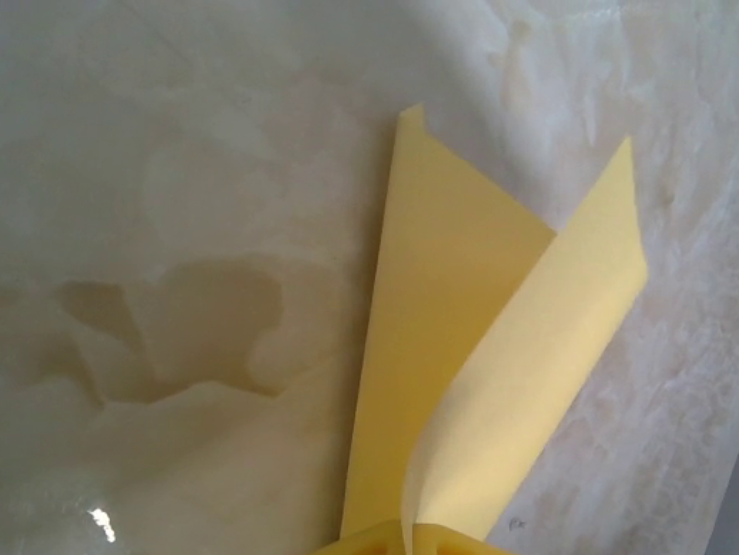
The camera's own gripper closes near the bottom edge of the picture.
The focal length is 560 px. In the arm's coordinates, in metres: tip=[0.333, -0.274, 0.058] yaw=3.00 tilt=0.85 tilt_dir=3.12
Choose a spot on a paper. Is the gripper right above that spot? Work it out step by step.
Paper: pixel (457, 324)
Where the gripper would land: (263, 458)
Gap right in the picture ≈ 0.032 m
Gap up in the picture ≈ 0.028 m
Picture right, in the arm's axes = (cos(yaw), sin(yaw)) = (cos(3.00), sin(3.00)) = (-0.990, 0.141)
Picture up, in the arm's axes = (-sin(yaw), cos(yaw)) = (-0.141, -0.990)
Move = gap right × picture right + gap up × picture up = 0.032 × (-0.990, 0.141) + 0.028 × (-0.141, -0.990) = (-0.036, -0.023) m
New position = tip + move = (0.333, -0.274) + (-0.036, -0.023) = (0.297, -0.297) m
Distance to move = √((-0.036)² + (-0.023)²) = 0.043 m
Lined up (within 0.02 m)? 0.043 ≥ 0.02, so no
